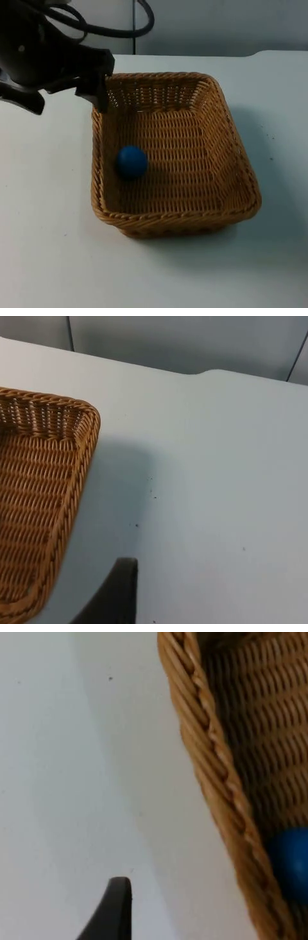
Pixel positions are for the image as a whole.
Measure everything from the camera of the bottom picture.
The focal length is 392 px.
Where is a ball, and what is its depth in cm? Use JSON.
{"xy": [299, 863], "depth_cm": 20.4}
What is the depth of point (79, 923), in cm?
22.0
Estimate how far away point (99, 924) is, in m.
0.09
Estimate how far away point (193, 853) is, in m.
0.23
